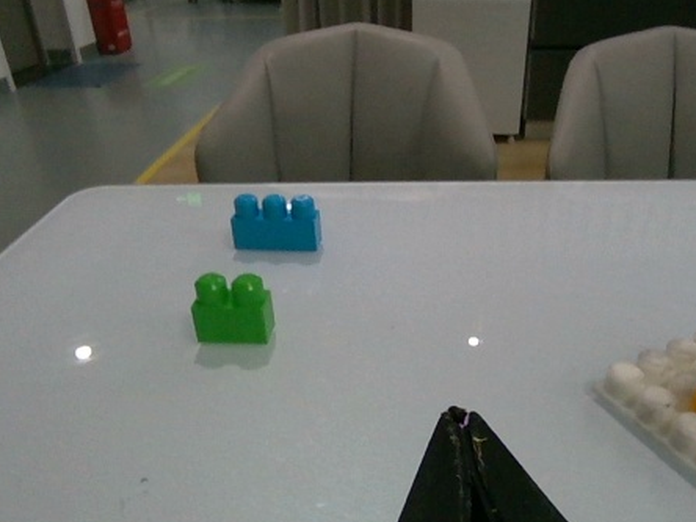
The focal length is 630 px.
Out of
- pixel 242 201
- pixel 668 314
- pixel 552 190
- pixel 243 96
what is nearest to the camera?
pixel 668 314

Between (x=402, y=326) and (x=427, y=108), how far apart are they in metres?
0.498

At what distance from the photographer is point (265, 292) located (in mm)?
546

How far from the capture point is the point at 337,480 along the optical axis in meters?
0.415

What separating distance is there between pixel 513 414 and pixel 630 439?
0.274ft

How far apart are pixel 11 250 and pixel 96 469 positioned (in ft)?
1.354

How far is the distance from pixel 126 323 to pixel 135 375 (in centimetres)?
8.5

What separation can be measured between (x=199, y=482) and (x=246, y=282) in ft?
0.568

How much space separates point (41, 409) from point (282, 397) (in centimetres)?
18.8

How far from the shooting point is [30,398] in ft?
1.678

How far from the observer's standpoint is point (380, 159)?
1002 mm

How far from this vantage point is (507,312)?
0.583m

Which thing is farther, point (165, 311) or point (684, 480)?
point (165, 311)

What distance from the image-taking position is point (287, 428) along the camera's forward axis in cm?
46.2

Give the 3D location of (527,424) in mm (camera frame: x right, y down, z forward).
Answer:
(132, 120, 448)

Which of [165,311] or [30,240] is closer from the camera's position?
[165,311]

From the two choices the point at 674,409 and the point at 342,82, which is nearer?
the point at 674,409

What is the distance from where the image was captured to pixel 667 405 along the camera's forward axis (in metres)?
0.424

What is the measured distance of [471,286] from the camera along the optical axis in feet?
2.058

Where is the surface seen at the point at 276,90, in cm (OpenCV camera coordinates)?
(-11.1, -26.7, 99.7)

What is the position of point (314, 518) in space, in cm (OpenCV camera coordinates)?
(-2.1, 16.1, 39.0)

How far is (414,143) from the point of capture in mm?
984

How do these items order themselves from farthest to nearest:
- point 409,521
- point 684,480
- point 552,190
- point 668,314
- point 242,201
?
point 552,190
point 242,201
point 668,314
point 684,480
point 409,521
